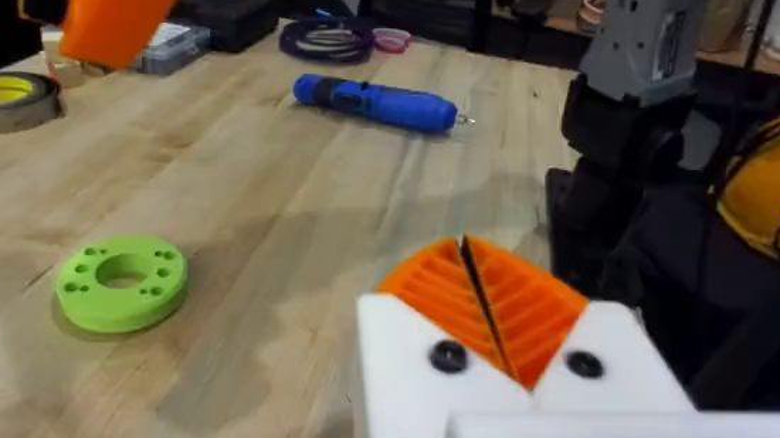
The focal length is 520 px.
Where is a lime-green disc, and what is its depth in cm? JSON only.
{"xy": [121, 281], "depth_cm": 38.7}
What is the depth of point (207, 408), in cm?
31.0
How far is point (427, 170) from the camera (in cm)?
56.3
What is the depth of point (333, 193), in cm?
51.0
